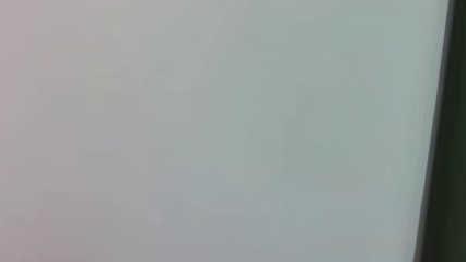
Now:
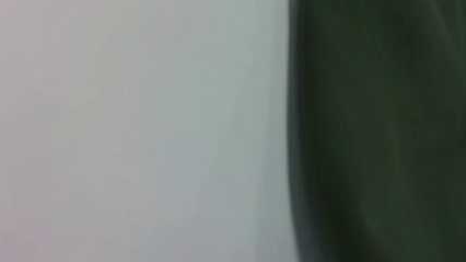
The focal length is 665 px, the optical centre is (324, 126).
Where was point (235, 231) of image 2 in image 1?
[400, 166]
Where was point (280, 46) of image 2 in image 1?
[443, 17]
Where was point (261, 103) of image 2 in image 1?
[426, 63]
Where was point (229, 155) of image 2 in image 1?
[400, 101]
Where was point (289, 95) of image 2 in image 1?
[447, 60]
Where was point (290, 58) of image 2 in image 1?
[450, 28]
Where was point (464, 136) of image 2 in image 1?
out of view
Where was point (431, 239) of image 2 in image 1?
out of view
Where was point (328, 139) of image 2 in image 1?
out of view
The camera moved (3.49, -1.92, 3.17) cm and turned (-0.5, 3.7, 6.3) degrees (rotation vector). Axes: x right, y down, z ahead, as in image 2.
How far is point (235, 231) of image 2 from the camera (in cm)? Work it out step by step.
Match in image 1: (400, 166)
Lens distortion: small
Without the rotation = (400, 166) rotated by (0.5, -3.7, -6.3) degrees = (360, 154)
Parallax in x = 360 − 235 = 125 px
Pixels from centre = 360 − 324 = 36 px
Depth = (focal length × move right − pixels from centre × move ahead) ÷ parallax = (665 × 3.49 − 36 × 3.17) ÷ 125 = (2320.85 − 114.12) ÷ 125 = 2206.73 ÷ 125 = 17.7 cm
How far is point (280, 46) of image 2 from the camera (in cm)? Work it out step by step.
Match in image 1: (443, 17)
Lens distortion: small
Without the rotation = (443, 17) rotated by (0.5, -3.7, -6.3) degrees = (387, 2)
Parallax in x = 387 − 280 = 107 px
Pixels from centre = 387 − 324 = 63 px
Depth = (focal length × move right − pixels from centre × move ahead) ÷ parallax = (665 × 3.49 − 63 × 3.17) ÷ 107 = (2320.85 − 199.71) ÷ 107 = 2121.14 ÷ 107 = 19.8 cm
